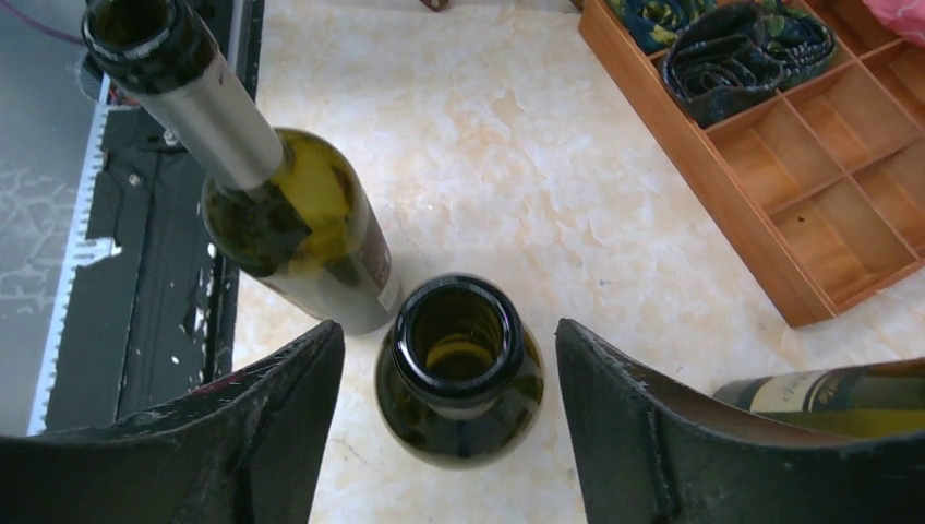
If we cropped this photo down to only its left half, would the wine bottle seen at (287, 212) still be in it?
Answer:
yes
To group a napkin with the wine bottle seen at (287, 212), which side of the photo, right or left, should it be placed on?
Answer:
left
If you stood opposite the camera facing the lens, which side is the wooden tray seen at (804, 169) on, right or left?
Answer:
left
